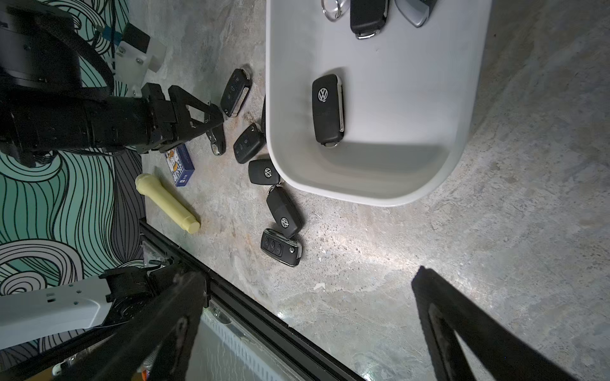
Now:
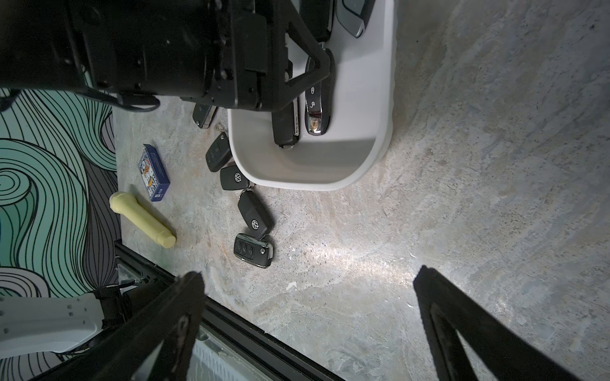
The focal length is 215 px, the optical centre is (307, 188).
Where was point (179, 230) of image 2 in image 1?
[204, 217]
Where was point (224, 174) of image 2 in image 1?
[253, 167]
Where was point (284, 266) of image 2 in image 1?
[313, 266]
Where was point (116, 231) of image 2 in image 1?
[141, 209]
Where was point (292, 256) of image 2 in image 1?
[322, 257]
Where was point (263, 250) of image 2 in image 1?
[292, 250]
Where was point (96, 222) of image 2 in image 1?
[122, 201]
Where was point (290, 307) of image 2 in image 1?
[317, 306]
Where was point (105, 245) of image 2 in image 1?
[131, 222]
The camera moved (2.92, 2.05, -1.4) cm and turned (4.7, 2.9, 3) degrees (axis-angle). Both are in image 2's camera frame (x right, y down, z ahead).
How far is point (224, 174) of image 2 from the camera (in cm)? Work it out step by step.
Same point in image 1: (253, 167)
Lens distortion: small
Without the rotation = (253, 167) rotated by (-4.7, -2.9, -3) degrees = (241, 188)
Parallax in x = 241 - 224 = 17 px
Pixels from centre = 241 - 307 = -66 px
Depth = (focal length · move right - pixels from centre · move ahead) / parallax = (215 · 2.92 - (-66) · (-1.4)) / 17 = (627.8 - 92.4) / 17 = 535.4 / 17 = 31.5 cm
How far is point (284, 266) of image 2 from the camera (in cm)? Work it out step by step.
Same point in image 1: (313, 266)
Lens distortion: small
Without the rotation = (313, 266) rotated by (-4.7, -2.9, -3) degrees = (307, 286)
Parallax in x = 307 - 284 = 23 px
Pixels from centre = 307 - 307 = 0 px
Depth = (focal length · move right - pixels from centre · move ahead) / parallax = (215 · 2.92 - 0 · (-1.4)) / 23 = (627.8 - 0) / 23 = 627.8 / 23 = 27.3 cm
